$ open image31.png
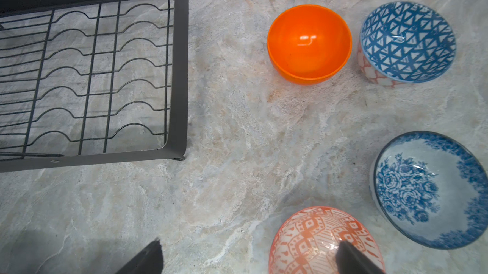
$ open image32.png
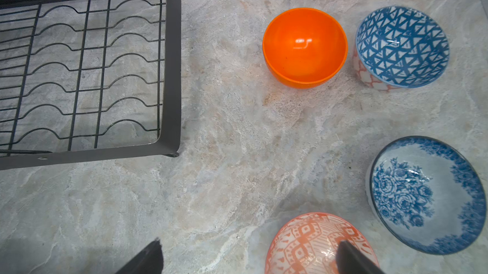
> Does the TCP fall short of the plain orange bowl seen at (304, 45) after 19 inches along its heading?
no
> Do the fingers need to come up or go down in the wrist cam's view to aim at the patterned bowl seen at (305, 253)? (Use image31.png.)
Seen from the hand camera, aiming at the patterned bowl seen at (305, 253) calls for a shift down.
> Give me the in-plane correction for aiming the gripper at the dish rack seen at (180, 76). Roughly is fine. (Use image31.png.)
To face the dish rack seen at (180, 76) head-on, the hand should translate 4 inches left and 2 inches up.
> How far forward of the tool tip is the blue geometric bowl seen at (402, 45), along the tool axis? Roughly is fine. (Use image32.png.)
For the fingertips to be even with the blue geometric bowl seen at (402, 45), the arm must advance 10 inches.
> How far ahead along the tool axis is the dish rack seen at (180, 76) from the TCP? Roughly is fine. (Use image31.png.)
Depth-wise, along the approach, the dish rack seen at (180, 76) lies in front of the fingers by 8 inches.
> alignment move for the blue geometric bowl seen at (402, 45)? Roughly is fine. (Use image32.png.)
The in-plane displacement between the gripper axis and the blue geometric bowl seen at (402, 45) amounts to 9 inches right and 4 inches up.
